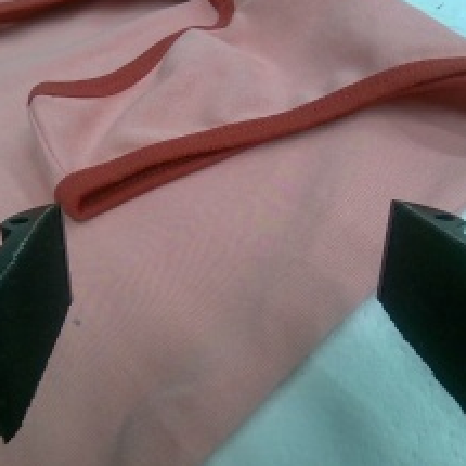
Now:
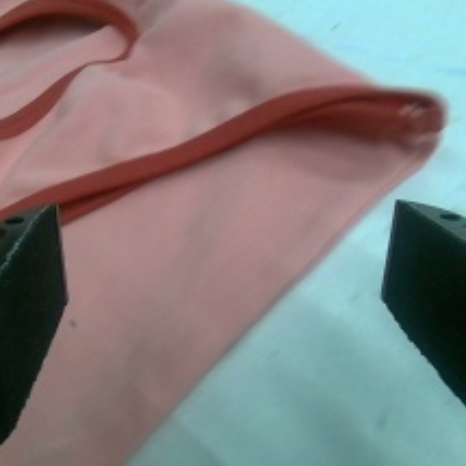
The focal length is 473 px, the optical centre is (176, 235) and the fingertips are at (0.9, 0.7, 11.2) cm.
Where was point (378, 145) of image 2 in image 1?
out of view
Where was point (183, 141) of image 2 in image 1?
[291, 108]
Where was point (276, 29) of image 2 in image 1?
out of view
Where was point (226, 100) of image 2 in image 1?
[337, 69]
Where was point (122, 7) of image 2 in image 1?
out of view
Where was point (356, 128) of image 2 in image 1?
out of view
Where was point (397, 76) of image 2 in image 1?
out of view
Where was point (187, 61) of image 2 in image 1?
[293, 30]
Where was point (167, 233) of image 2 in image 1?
[280, 195]
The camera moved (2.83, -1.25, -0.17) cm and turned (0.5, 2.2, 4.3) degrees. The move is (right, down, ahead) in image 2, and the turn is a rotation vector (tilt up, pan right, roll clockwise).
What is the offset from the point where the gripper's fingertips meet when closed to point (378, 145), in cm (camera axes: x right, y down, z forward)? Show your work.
In image 1: out of view, so can't triangulate
Depth ≈ 15.6 cm
Right of the camera = (x - centre x) * depth / focal length = (378 - 176) * 15.6 / 473 = 6.7 cm
Down from the camera = (y - centre y) * depth / focal length = (145 - 235) * 15.6 / 473 = -3.0 cm
Offset = (right, down, depth) - fingertips = (6.7, -3.0, 15.6) - (0.9, 0.7, 11.2) = (5.8, -3.7, 4.4) cm
Between the fingers? no
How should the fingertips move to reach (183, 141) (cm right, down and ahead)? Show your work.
In image 1: (291, 108)
Lens distortion: small
With the camera's turn undone = (291, 108) rotated by (-0.5, -2.2, -4.3) degrees = (262, 106)
Shift in x = 262 - 183 = 79 px
Pixels from centre = 262 - 176 = 86 px
Depth = (focal length * move right - pixels from centre * move ahead) / shift = (473 * 2.83 - 86 * (-0.17)) / 79 = (1338.59 - (-14.62)) / 79 = 1353.21 / 79 = 17.1 cm
Right of the camera = (x - centre x) * depth / focal length = (183 - 176) * 17.1 / 473 = 0.3 cm
Down from the camera = (y - centre y) * depth / focal length = (141 - 235) * 17.1 / 473 = -3.4 cm
Offset = (right, down, depth) - fingertips = (0.3, -3.4, 17.1) - (0.9, 0.7, 11.2) = (-0.6, -4.1, 5.9) cm
Between the fingers? no
